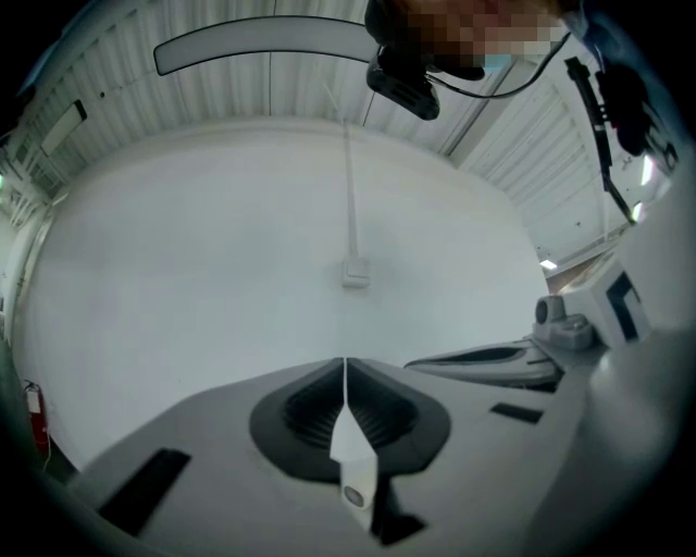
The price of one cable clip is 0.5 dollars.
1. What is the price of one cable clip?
One cable clip costs 0.5 dollars.
2. please estimate depth for point <311, 153>
27.8 in
3. Depth reading at point <280, 208>?
21.5 in
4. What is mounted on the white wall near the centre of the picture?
It is a small, pale, box-like fixture with a thin conduit running up from it.
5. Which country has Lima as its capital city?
Peru
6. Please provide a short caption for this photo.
Wide-angle view of a white-walled indoor space
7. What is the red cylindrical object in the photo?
It is a fire extinguisher.
